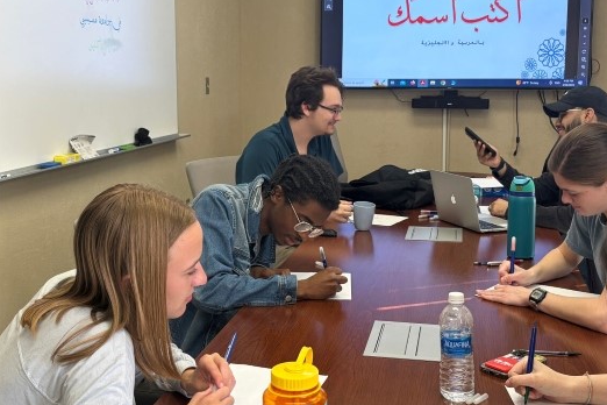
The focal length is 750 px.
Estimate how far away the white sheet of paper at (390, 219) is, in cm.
307.6
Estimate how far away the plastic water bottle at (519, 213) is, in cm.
245.3
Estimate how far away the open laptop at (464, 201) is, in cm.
290.8
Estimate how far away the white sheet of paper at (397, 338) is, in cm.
166.4
